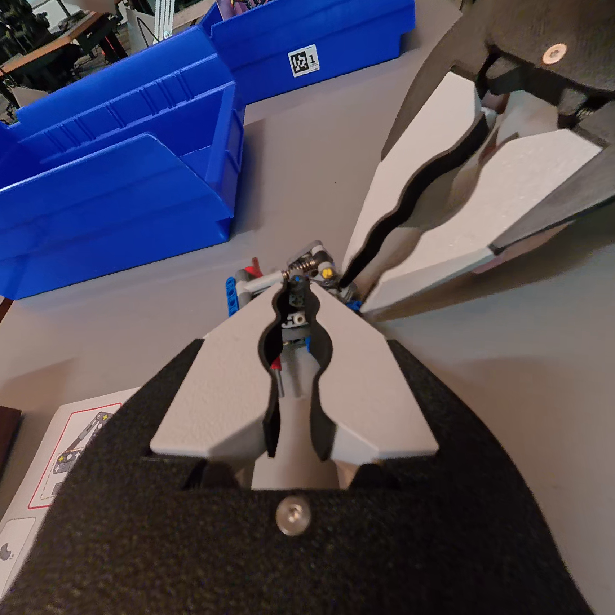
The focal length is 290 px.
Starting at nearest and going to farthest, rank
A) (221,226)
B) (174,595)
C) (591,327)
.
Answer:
(174,595)
(591,327)
(221,226)

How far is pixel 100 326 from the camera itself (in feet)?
0.813

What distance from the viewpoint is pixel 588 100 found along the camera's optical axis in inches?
4.03

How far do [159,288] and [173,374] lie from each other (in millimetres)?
201

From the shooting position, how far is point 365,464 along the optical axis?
6.1cm

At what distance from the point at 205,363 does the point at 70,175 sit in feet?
0.631

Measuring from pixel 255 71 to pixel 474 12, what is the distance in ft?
1.400

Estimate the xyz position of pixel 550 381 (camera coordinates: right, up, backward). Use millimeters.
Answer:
(113, -35, -141)

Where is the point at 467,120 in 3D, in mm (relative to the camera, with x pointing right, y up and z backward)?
(63, 74, -121)

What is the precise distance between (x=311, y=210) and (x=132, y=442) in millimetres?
227

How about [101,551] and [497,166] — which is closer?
[101,551]

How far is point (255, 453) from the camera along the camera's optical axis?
0.070 meters

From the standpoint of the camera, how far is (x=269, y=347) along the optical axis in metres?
0.099

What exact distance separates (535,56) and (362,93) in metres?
0.280

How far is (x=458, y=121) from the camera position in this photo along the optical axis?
0.404ft

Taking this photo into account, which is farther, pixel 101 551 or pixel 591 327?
pixel 591 327

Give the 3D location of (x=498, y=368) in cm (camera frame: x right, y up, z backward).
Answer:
(9.5, -3.1, -14.9)

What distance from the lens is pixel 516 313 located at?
16.2 centimetres

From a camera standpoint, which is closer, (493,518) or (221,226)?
(493,518)

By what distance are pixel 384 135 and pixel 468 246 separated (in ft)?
0.705

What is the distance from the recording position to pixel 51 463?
0.592 ft

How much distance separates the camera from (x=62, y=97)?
0.322 metres

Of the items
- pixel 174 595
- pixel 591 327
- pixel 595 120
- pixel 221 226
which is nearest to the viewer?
pixel 174 595
